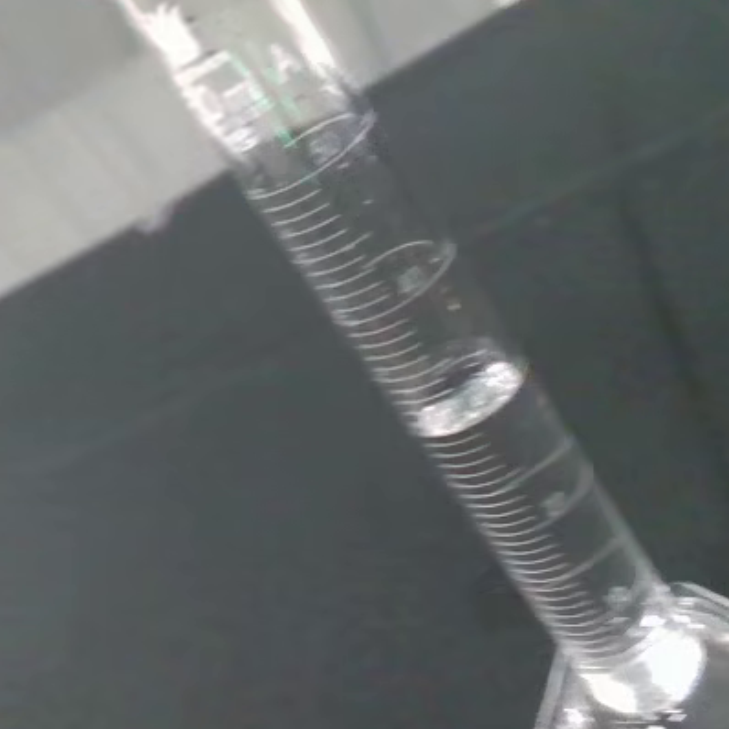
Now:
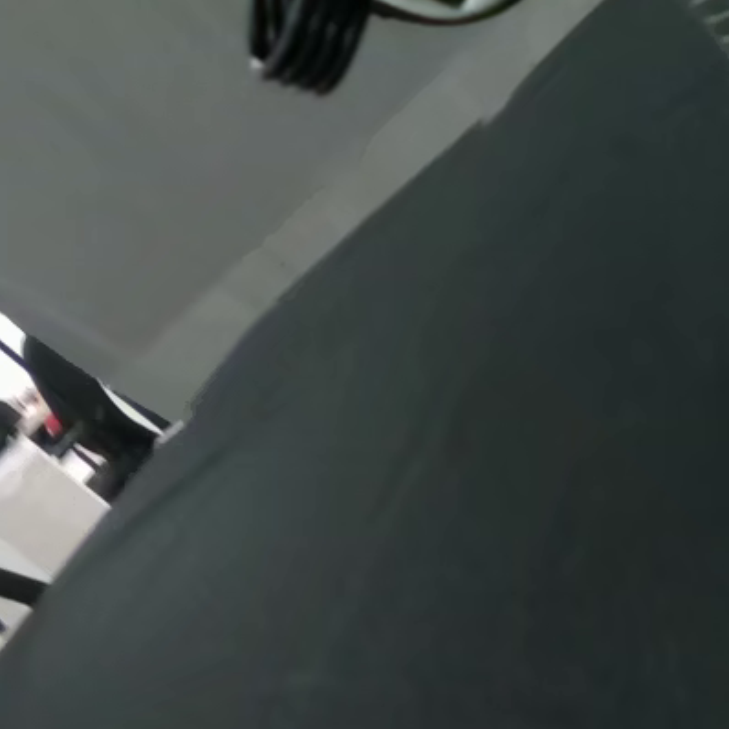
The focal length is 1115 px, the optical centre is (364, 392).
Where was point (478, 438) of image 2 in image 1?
[221, 609]
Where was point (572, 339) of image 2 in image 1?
[299, 533]
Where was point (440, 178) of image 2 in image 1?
[105, 283]
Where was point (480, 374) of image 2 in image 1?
[209, 541]
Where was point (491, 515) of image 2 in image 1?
[250, 690]
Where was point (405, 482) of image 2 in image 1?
[147, 637]
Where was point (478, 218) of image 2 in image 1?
[168, 357]
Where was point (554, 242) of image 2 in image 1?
[262, 421]
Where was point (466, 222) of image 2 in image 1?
[152, 354]
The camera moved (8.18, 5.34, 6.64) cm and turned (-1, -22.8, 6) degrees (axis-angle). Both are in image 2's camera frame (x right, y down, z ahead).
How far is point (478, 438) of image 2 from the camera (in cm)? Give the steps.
Match in image 1: (221, 609)
Lens distortion: small
Corrected for the turn = (221, 609) rotated by (1, 22.8, -6) degrees = (696, 586)
Disparity in x = 696 - 478 = 218 px
Pixels from centre = 696 - 364 = 332 px
Depth = (focal length × move right - pixels from centre × move ahead) / disparity = (1115 × 8.18 - 332 × 6.64) / 218 = (9120.7 - 2204.48) / 218 = 6916.22 / 218 = 31.7 cm
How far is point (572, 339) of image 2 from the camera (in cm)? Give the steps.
Match in image 1: (299, 533)
Lens distortion: small
Corrected for the turn = (299, 533) rotated by (1, 22.8, -6) degrees = (772, 503)
Disparity in x = 772 - 572 = 200 px
Pixels from centre = 772 - 364 = 408 px
Depth = (focal length × move right - pixels from centre × move ahead) / disparity = (1115 × 8.18 - 408 × 6.64) / 200 = (9120.7 - 2709.12) / 200 = 6411.58 / 200 = 32.1 cm
